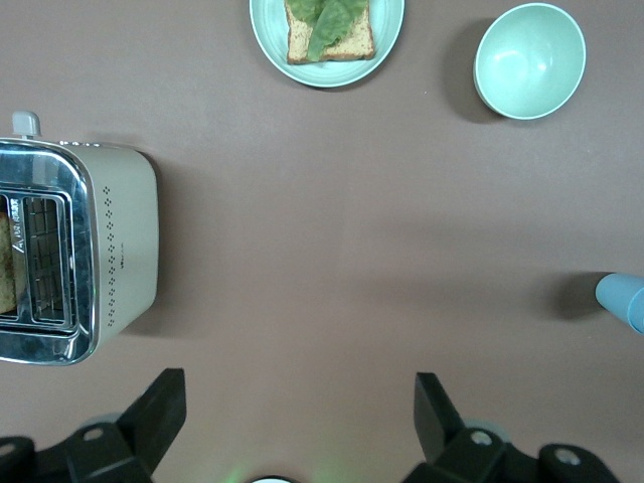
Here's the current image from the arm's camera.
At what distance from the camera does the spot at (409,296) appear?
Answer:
60.4 centimetres.
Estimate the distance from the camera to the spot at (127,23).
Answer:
53.0 centimetres.
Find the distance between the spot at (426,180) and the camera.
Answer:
56.7 centimetres.
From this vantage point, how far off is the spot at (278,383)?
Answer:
64.0 centimetres.
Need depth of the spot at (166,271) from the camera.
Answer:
60.3 centimetres.
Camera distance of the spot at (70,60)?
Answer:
54.1 centimetres.
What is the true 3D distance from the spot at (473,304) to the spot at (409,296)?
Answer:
10.2 centimetres.
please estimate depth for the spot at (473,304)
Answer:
60.5 centimetres.
